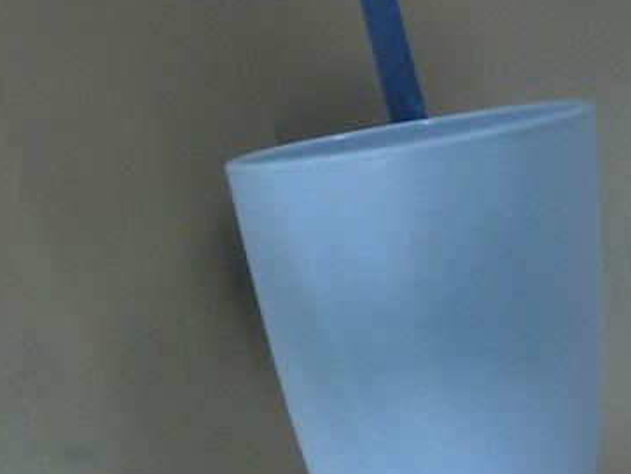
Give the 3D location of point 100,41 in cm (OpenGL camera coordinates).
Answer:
(-5.1, 4.6, -19.3)

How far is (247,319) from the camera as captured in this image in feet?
0.650

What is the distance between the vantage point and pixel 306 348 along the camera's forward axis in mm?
191

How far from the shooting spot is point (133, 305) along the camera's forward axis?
19.4cm

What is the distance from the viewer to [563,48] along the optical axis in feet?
0.706

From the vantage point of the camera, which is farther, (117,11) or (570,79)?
(570,79)

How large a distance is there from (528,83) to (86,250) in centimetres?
12.0

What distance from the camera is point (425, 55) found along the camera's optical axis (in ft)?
0.682

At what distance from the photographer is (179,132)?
196mm

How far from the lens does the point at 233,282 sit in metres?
0.198

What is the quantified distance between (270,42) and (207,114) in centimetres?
2.4

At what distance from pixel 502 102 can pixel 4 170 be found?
12.4cm

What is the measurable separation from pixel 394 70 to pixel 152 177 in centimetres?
6.6

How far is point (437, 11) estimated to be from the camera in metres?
0.209

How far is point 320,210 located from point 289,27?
0.169 feet

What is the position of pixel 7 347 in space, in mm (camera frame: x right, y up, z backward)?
(-72, -26, -189)

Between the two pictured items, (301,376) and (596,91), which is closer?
(301,376)

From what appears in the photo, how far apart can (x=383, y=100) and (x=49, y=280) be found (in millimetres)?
93

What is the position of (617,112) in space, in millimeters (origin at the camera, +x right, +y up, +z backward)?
(80, 33, -218)

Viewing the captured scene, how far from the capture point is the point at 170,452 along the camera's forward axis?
0.641 feet

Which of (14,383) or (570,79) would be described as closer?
(14,383)
